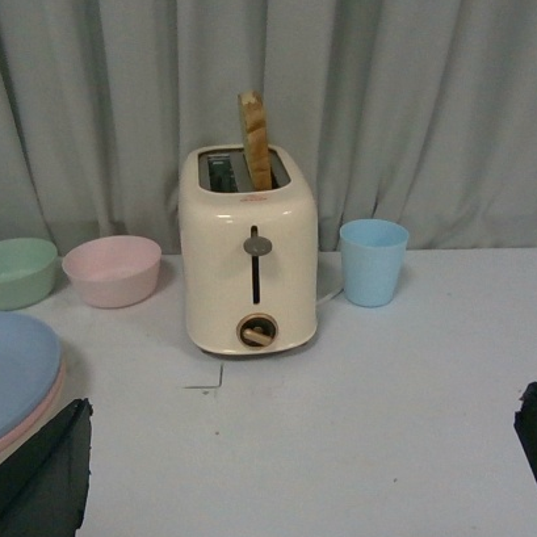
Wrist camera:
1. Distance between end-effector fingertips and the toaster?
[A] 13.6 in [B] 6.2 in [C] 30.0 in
A
